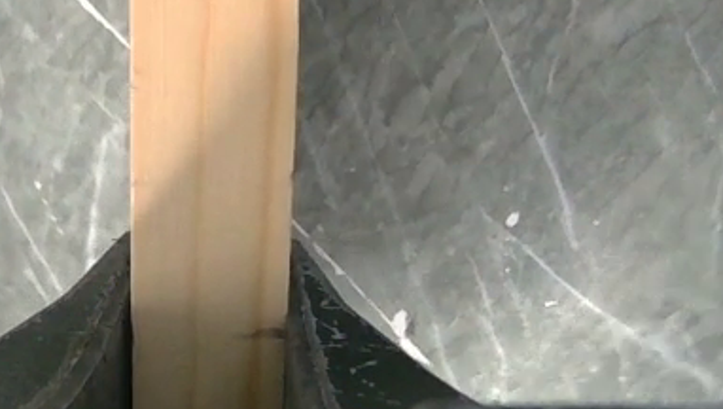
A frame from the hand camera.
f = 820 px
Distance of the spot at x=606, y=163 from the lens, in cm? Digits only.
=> 39.8
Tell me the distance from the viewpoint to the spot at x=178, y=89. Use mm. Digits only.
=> 93
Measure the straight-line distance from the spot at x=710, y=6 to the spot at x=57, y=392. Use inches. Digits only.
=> 14.3
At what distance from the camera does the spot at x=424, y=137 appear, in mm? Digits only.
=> 406
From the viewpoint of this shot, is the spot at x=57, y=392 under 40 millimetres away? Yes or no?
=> No
